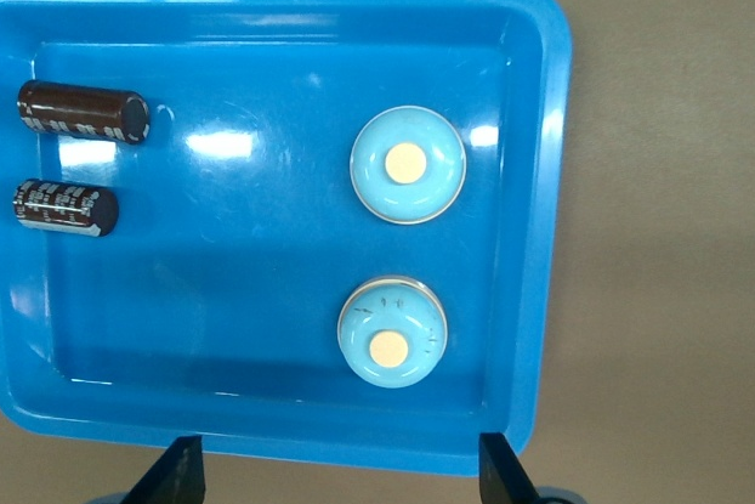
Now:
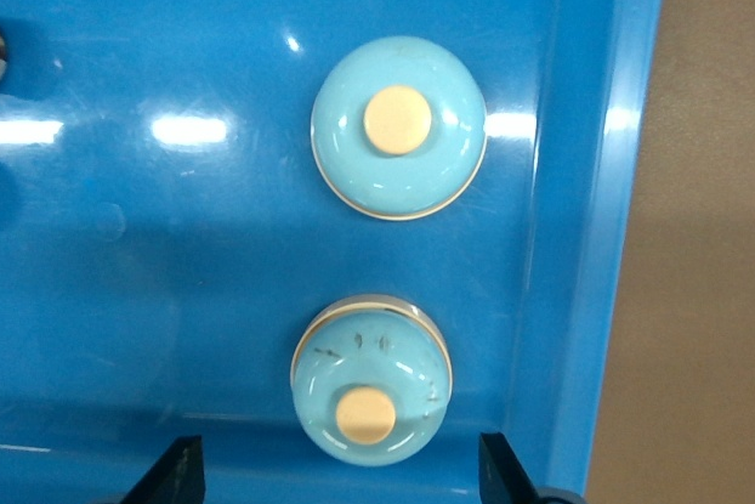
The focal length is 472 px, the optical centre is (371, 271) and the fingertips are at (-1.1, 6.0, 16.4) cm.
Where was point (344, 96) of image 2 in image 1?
[372, 146]
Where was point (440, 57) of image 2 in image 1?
[432, 121]
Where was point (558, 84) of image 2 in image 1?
[512, 131]
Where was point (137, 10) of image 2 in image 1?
[234, 89]
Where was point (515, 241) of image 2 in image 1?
[487, 236]
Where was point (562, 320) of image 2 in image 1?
[518, 287]
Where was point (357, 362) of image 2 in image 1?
[383, 316]
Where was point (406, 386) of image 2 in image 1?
[414, 331]
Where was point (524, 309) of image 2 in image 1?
[495, 282]
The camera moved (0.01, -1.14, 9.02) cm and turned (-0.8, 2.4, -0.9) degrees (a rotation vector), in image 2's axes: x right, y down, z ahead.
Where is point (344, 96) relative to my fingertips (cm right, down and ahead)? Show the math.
Match in image 1: (372, 146)
Lens distortion: small
With the camera's turn undone = (372, 146) rotated by (0.8, -2.4, 0.9) degrees = (354, 139)
Parallax in y = 139 - 96 = 43 px
Pixels from centre = 139 - 271 = -132 px
Depth = (focal length · move down - pixels from centre · move ahead) / parallax = (472 · (-1.14) - (-132) · 9.02) / 43 = (-538.08 - (-1190.64)) / 43 = 652.56 / 43 = 15.2 cm
Right of the camera = (x - centre x) · depth / focal length = (344 - 371) · 15.2 / 472 = -0.9 cm
Down from the camera = (y - centre y) · depth / focal length = (96 - 271) · 15.2 / 472 = -5.6 cm
From the fingertips = (right, down, depth) - fingertips = (-0.9, -5.6, 15.2) - (-1.1, 6.0, 16.4) = (0.2, -11.6, -1.2) cm
Would the fingertips close on that exact spot? no
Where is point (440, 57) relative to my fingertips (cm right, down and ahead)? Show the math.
Match in image 1: (432, 121)
Lens distortion: small
With the camera's turn undone = (432, 121) rotated by (0.8, -2.4, 0.9) degrees = (415, 115)
Parallax in y = 115 - 57 = 58 px
Pixels from centre = 115 - 271 = -156 px
Depth = (focal length · move down - pixels from centre · move ahead) / parallax = (472 · (-1.14) - (-156) · 9.02) / 58 = (-538.08 - (-1407.12)) / 58 = 869.04 / 58 = 15.0 cm
Right of the camera = (x - centre x) · depth / focal length = (440 - 371) · 15.0 / 472 = 2.2 cm
Down from the camera = (y - centre y) · depth / focal length = (57 - 271) · 15.0 / 472 = -6.8 cm
From the fingertips = (right, down, depth) - fingertips = (2.2, -6.8, 15.0) - (-1.1, 6.0, 16.4) = (3.3, -12.8, -1.4) cm
Would the fingertips close on that exact spot? no
